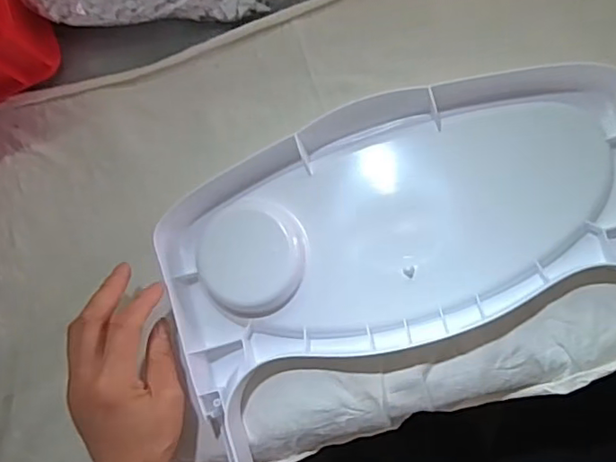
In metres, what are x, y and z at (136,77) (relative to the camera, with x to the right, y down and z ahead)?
(-0.130, -0.114, 0.464)

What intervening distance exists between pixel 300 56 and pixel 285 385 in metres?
0.240

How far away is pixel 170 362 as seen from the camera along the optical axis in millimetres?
388

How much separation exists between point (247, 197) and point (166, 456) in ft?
0.592

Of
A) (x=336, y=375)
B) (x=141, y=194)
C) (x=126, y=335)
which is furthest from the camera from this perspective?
(x=141, y=194)

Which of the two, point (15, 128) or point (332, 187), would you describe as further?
point (15, 128)

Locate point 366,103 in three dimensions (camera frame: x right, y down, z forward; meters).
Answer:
(0.040, -0.084, 0.399)

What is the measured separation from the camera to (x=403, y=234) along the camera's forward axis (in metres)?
0.395

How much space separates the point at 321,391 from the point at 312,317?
0.181 ft

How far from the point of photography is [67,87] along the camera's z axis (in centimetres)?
47.8

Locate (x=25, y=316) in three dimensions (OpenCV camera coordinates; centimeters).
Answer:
(-21.9, 6.8, 45.3)

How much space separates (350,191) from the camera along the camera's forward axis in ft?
1.322

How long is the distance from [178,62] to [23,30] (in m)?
0.110

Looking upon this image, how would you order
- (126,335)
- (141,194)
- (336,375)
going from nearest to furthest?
(126,335), (336,375), (141,194)

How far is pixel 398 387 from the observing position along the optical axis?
0.388 meters

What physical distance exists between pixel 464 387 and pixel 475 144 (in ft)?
0.545

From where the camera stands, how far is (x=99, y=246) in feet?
1.466

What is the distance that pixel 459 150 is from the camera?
394mm

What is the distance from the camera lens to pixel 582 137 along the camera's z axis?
0.379m

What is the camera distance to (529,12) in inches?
16.18

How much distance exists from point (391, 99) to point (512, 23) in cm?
10.3

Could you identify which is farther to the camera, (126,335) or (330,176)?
(330,176)

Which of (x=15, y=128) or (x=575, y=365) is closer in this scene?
(x=575, y=365)
